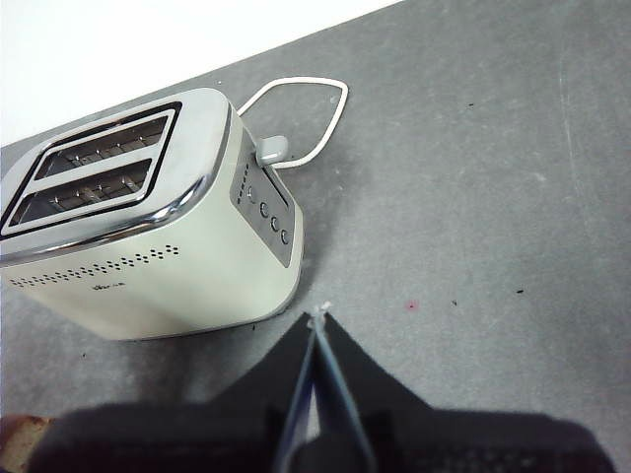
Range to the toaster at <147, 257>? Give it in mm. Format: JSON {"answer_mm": 336}
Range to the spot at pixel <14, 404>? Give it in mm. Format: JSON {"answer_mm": 508}
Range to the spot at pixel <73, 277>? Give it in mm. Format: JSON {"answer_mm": 359}
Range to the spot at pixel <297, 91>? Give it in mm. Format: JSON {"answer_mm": 667}
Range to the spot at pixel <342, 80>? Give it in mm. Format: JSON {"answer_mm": 642}
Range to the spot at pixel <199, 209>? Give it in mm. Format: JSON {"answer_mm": 314}
